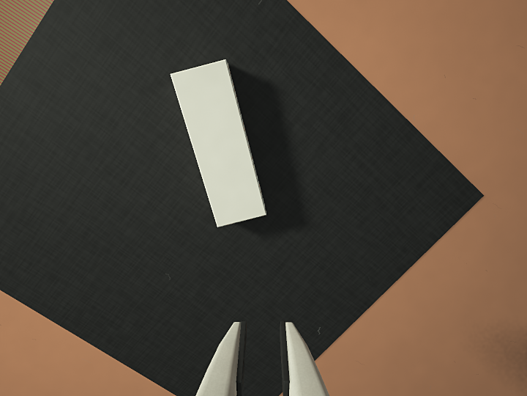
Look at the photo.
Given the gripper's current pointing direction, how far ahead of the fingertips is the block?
Looks like 0.122 m.
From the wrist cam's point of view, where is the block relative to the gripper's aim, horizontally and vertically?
Correction is 0.032 m left and 0.055 m up.
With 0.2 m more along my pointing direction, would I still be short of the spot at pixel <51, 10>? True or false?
false
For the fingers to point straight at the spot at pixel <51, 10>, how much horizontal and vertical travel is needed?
The move is 0.152 m left and 0.141 m up.
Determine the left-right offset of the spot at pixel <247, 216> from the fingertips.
I'd say 0.013 m left.
